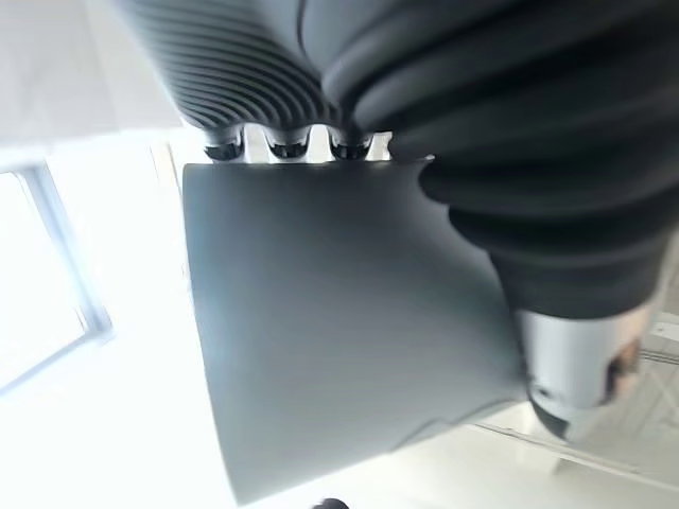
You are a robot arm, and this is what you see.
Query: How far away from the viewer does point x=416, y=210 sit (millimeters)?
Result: 89 millimeters
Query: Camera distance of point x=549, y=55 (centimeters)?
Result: 4.4 centimeters
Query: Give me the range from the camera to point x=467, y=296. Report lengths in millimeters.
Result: 87 millimeters
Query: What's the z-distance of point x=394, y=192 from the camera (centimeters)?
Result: 9.0 centimeters
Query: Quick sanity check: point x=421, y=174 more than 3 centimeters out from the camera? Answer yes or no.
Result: yes
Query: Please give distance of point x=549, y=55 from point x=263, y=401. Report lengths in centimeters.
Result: 8.3 centimeters
